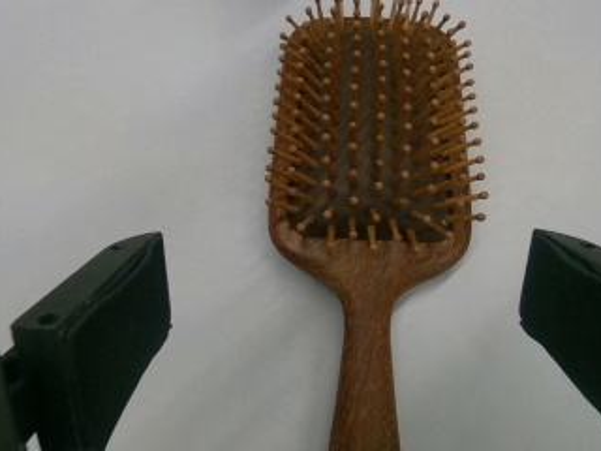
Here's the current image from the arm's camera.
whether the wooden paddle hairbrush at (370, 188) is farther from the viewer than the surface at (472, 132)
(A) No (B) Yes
(A) No
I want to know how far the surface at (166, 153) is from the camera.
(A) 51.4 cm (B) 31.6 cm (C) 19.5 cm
(C) 19.5 cm
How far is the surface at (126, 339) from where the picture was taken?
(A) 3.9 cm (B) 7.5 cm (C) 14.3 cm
(B) 7.5 cm
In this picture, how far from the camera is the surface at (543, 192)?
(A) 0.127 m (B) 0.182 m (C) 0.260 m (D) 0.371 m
(B) 0.182 m
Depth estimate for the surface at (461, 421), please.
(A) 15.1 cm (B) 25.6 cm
(A) 15.1 cm
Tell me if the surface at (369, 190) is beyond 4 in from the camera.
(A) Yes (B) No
(A) Yes
